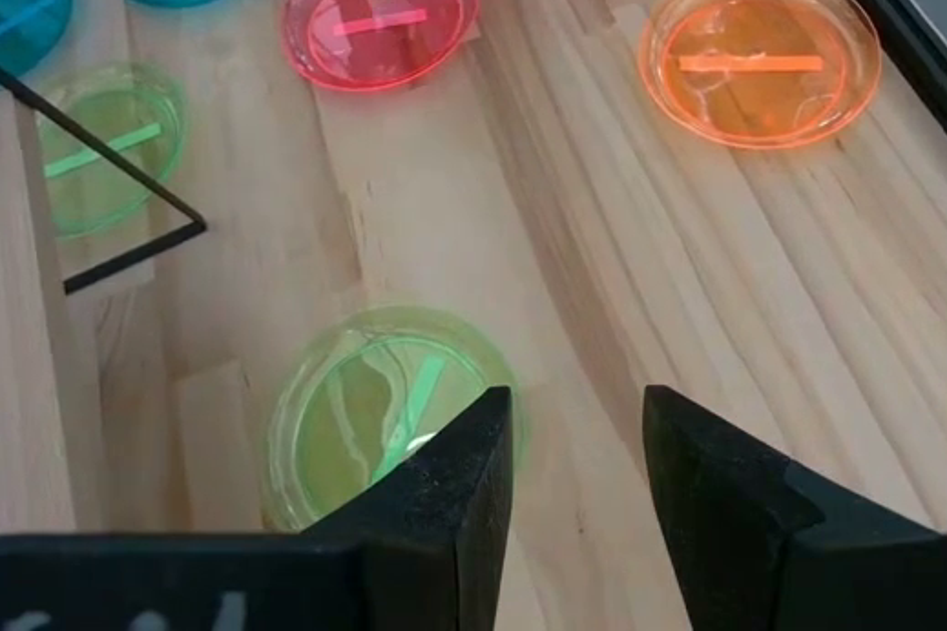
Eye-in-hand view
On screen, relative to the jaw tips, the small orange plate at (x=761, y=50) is higher.
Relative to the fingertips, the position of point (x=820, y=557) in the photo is lower.
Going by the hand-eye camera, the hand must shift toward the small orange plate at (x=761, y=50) up.
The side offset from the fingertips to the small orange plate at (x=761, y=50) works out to 0.15 m to the right.
